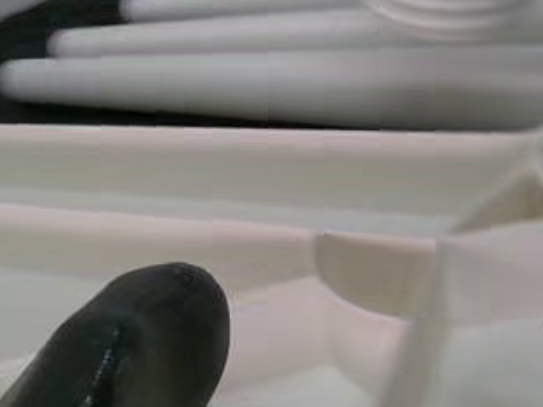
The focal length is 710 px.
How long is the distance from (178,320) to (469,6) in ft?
0.512

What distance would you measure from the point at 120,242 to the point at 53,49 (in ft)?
0.785

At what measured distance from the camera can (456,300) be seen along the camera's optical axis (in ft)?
0.591

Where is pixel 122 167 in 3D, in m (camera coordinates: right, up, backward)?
(-0.061, 0.015, -0.302)

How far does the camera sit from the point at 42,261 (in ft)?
0.878

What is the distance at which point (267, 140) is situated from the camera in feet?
0.885

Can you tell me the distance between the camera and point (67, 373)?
0.223 ft

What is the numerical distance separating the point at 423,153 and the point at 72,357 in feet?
0.623

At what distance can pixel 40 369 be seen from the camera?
0.070m

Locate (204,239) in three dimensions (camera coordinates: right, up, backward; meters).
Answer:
(-0.022, -0.012, -0.240)

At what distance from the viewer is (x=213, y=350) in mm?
99

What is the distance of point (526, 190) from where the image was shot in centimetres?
20.9

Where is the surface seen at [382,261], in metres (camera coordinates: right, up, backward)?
(0.032, -0.017, -0.201)

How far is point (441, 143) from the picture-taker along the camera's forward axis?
0.788ft

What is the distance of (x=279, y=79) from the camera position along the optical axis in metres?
0.319
